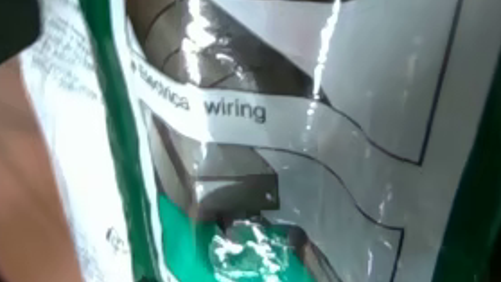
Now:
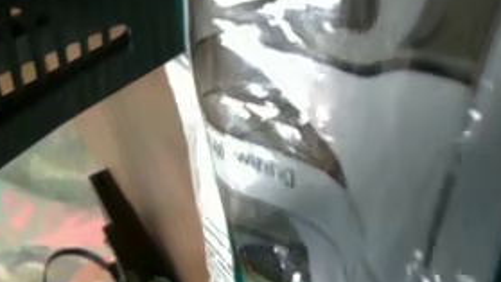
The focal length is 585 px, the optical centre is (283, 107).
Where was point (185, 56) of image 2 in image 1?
[38, 47]
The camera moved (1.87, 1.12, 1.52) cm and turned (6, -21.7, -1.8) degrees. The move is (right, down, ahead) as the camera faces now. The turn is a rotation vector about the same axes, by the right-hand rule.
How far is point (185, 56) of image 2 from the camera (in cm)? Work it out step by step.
In image 1: (38, 47)
Lens distortion: small
With the camera's turn undone = (38, 47) rotated by (-6, 21.7, 1.8) degrees = (274, 108)
Disparity in x = 274 - 185 = 89 px
Pixels from centre = 274 - 283 = -9 px
Depth = (focal length × move right - pixels from centre × move ahead) / disparity = (585 × 1.87 - (-9) × 1.52) / 89 = (1093.95 - (-13.68)) / 89 = 1107.63 / 89 = 12.4 cm
